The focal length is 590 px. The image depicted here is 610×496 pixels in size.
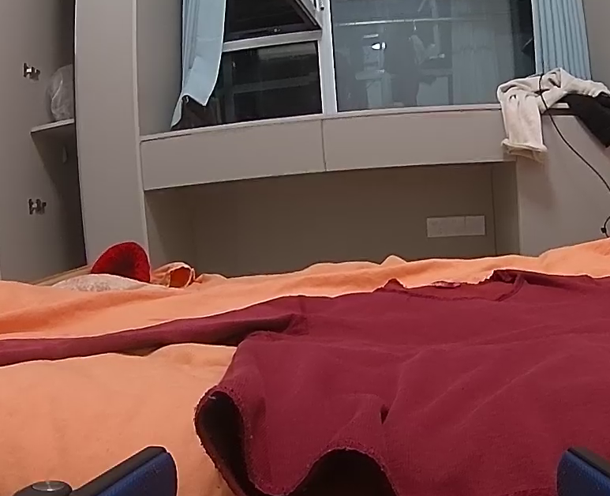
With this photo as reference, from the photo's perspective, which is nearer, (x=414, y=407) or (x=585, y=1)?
(x=414, y=407)

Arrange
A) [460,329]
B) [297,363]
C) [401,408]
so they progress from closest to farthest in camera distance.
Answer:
1. [401,408]
2. [297,363]
3. [460,329]

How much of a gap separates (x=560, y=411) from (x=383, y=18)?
286.3cm

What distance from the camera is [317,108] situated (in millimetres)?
2824

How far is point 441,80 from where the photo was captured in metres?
2.82

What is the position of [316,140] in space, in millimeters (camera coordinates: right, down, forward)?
(38, -385, 2097)

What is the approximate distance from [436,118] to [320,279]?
4.510 ft

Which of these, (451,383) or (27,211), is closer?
(451,383)

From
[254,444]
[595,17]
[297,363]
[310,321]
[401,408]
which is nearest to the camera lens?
[254,444]

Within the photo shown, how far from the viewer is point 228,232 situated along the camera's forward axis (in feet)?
8.88

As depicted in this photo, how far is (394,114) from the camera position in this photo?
2.04 metres

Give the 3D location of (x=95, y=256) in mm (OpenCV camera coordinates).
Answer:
(-837, 19, 2239)

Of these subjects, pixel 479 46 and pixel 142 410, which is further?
pixel 479 46

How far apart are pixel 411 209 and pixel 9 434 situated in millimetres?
2404

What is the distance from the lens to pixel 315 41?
273.5cm

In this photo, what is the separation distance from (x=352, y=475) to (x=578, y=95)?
208.7 cm

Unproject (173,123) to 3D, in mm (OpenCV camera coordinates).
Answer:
(-558, -526, 2401)

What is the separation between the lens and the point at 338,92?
2832mm

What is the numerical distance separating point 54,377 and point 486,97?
279.2 centimetres

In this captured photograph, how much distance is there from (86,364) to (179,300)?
32.5 cm

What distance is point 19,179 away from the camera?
86.77 inches

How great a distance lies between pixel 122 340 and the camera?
52.5cm

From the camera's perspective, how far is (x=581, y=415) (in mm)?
253
